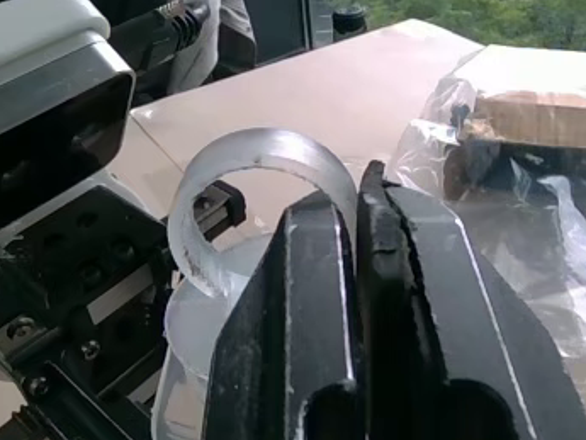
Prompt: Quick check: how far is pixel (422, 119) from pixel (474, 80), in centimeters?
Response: ~4.6 centimeters

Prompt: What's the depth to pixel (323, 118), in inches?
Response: Pixel (323, 118) sits about 25.1 inches away.

